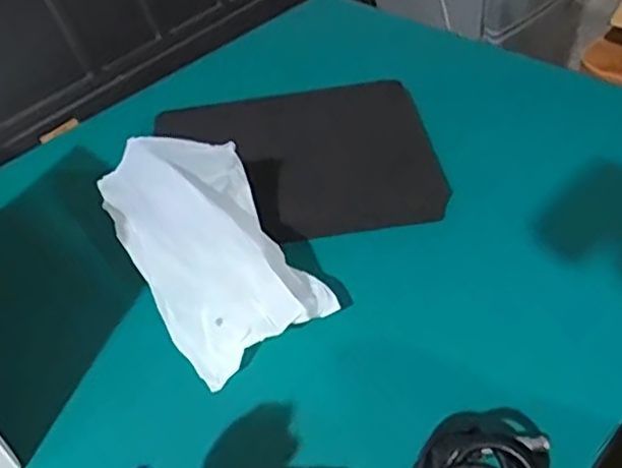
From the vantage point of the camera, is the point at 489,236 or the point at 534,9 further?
the point at 534,9

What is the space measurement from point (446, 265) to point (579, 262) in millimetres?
108

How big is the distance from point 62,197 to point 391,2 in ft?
3.130

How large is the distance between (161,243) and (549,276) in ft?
0.979

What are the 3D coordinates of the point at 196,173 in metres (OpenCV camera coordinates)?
(-0.083, -0.044, 0.478)

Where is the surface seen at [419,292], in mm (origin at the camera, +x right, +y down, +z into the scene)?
(85, 46, 522)

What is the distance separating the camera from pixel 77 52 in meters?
0.974

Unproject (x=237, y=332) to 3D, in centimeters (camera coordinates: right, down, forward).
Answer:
(-5.1, 6.8, 45.8)

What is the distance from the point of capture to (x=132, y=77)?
1.023m

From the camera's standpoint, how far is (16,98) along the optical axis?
36.54 inches

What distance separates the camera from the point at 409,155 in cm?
61.3

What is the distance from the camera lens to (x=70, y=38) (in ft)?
3.166

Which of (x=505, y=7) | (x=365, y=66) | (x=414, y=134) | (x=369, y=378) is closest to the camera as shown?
(x=369, y=378)

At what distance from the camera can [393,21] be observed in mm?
824

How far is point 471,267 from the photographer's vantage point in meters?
0.527

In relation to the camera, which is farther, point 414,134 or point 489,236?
point 414,134

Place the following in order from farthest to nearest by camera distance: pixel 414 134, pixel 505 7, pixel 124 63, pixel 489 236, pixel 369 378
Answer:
pixel 505 7
pixel 124 63
pixel 414 134
pixel 489 236
pixel 369 378

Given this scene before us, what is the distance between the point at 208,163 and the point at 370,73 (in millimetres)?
410

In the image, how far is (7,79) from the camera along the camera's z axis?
3.012ft

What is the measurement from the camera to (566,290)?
503mm

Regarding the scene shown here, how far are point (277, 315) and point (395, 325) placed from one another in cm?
10.4

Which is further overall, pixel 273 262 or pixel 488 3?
pixel 488 3

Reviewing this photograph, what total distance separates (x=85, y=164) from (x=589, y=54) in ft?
1.963
